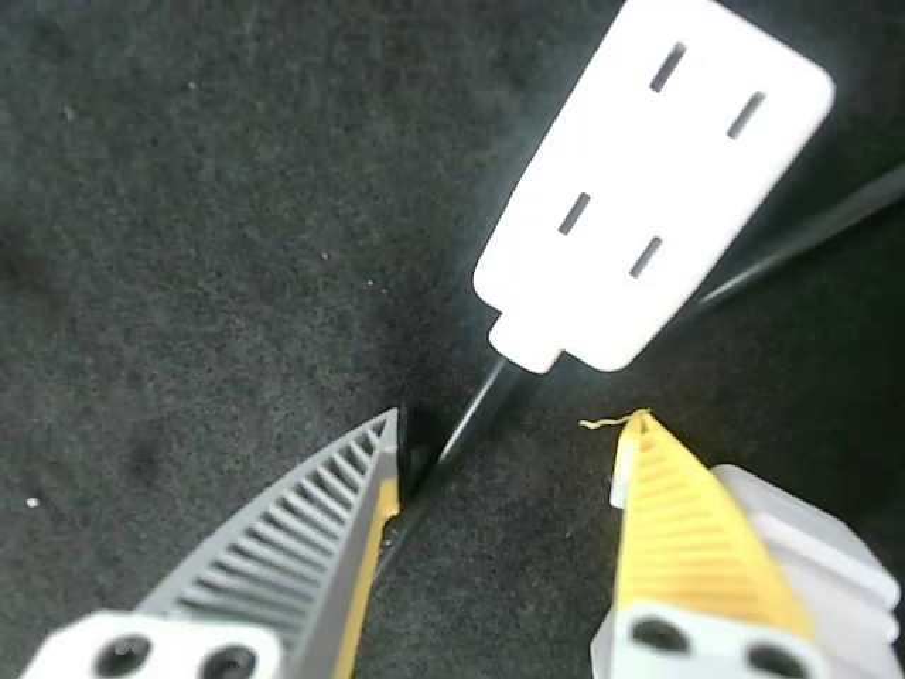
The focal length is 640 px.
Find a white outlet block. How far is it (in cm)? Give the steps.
Pixel: (651, 184)
Edges: (544, 139), (724, 250)
Apparent size = sqrt((724 - 544)**2 + (250 - 139)**2) = 211 px
Real size ~ 3.0 cm
Distance = focal length * real size / apparent size = 640 * 3.0 / 211 = 9.1 cm
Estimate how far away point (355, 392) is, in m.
0.123
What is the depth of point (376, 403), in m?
0.123
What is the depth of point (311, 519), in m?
0.097
